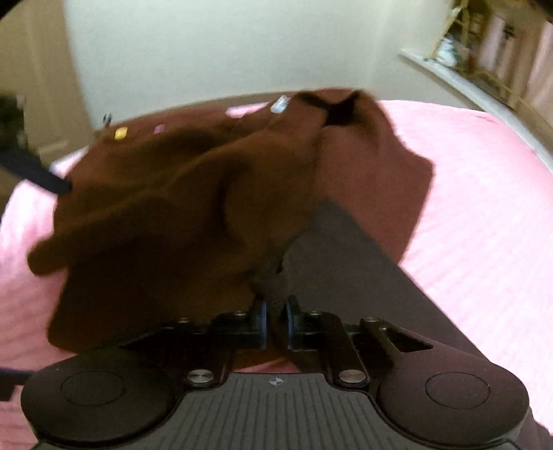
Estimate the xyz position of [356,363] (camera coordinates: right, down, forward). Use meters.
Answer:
(0.024, 0.035, 0.064)

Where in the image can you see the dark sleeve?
(346,263)

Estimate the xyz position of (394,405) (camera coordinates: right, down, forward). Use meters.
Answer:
(0.029, 0.039, 0.046)

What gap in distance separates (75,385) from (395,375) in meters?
0.09

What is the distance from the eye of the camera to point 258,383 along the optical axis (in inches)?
2.28

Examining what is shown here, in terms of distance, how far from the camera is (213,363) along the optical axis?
0.07m

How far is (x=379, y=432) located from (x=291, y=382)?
26 mm

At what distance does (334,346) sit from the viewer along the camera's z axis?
0.07 metres

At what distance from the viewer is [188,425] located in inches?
1.65

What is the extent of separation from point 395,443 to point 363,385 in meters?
0.02

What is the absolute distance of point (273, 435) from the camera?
0.04 meters

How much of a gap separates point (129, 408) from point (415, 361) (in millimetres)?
76

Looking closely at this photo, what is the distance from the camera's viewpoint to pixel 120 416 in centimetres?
3.9

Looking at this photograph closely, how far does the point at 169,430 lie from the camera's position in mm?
39

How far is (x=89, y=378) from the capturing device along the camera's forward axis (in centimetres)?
4.8
